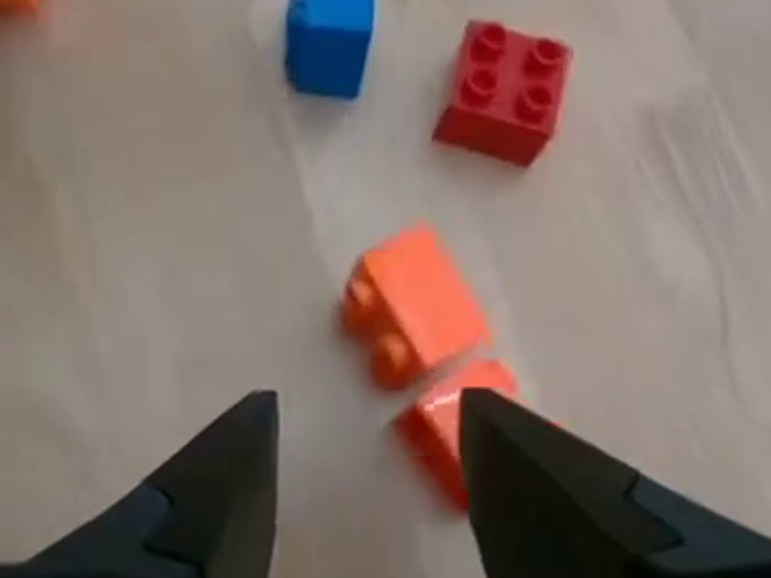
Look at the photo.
If the blue block at column 331, row 3 and the red block at column 499, row 119 traded places, would the red block at column 499, row 119 end up to the left or right of the blue block at column 331, row 3? Answer: Left
Leave the rightmost of the two items and take the other. Which one gets taken, the blue block at column 331, row 3 or the red block at column 499, row 119? Answer: The blue block
